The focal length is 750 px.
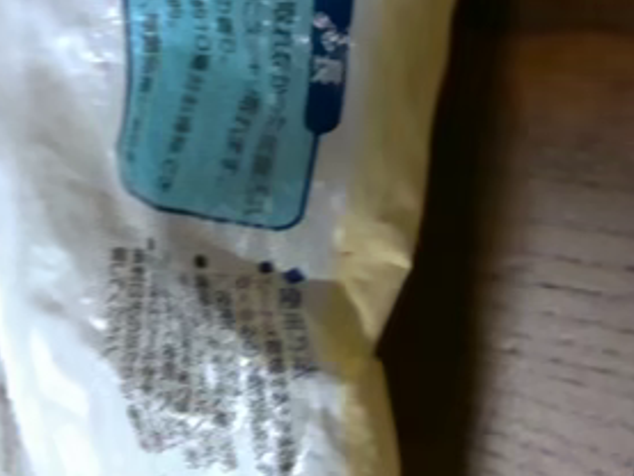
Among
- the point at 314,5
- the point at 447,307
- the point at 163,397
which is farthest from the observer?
the point at 447,307

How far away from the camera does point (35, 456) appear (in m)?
0.139

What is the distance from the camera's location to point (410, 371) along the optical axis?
143mm

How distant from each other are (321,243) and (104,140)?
0.121 feet

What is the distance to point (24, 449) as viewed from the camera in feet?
0.467

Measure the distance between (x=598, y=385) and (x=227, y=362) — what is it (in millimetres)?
61

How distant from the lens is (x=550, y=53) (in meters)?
0.115

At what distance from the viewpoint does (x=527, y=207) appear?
12.3 cm

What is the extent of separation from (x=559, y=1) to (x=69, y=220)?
0.080m

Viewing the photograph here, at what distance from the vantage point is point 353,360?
0.106 metres

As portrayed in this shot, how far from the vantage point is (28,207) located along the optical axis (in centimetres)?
11.6

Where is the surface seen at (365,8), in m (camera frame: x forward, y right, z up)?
(0.091, 0.005, 0.028)

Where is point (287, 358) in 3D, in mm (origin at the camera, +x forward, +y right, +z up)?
(105, -4, -17)

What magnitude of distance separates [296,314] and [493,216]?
41mm

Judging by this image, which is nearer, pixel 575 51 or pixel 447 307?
pixel 575 51

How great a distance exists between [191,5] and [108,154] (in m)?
0.026

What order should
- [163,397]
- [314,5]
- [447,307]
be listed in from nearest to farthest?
[314,5], [163,397], [447,307]

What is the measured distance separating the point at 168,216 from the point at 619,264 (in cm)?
6.8

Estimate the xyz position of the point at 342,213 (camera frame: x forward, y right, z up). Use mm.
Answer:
(101, 3, 3)

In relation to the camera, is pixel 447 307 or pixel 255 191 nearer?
pixel 255 191

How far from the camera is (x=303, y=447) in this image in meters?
0.108

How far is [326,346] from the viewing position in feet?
0.345
